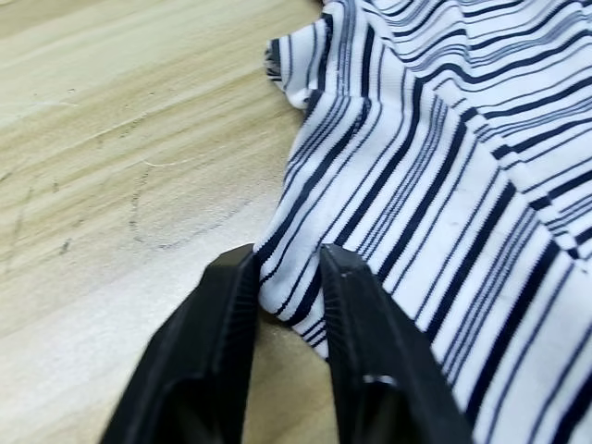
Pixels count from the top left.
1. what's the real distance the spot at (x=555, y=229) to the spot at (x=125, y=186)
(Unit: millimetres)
167 millimetres
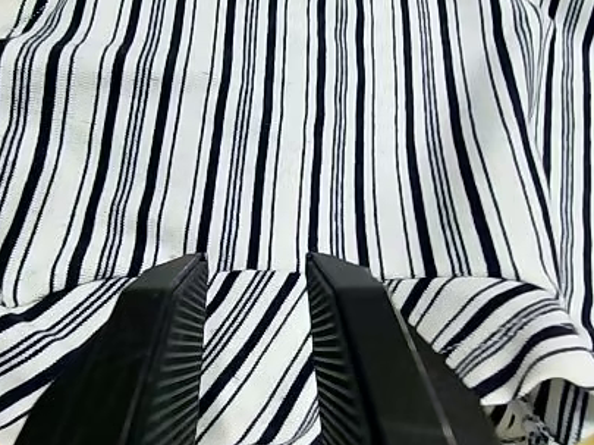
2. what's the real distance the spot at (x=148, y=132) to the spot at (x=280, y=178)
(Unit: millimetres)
48 millimetres
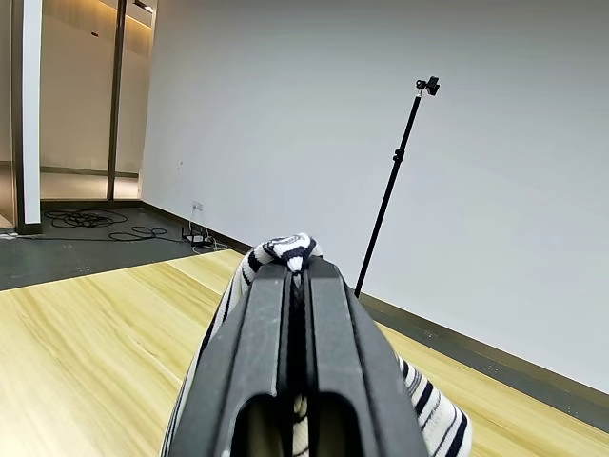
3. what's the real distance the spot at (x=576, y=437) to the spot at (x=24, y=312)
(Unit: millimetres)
1153 millimetres
